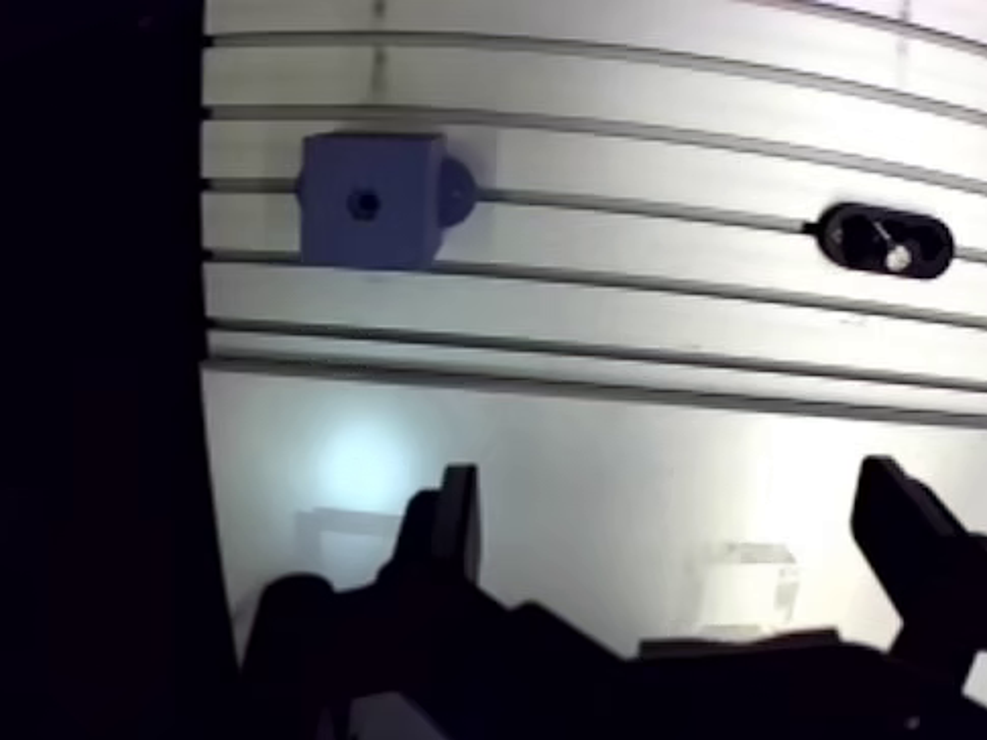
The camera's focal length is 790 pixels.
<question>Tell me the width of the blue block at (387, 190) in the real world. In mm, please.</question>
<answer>approx. 77 mm</answer>
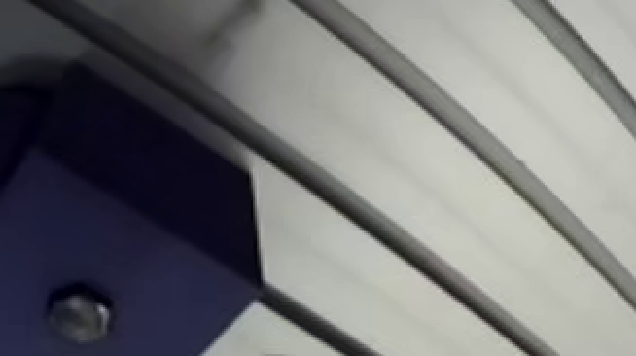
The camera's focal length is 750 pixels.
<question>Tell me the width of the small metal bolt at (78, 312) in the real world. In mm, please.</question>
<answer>approx. 18 mm</answer>
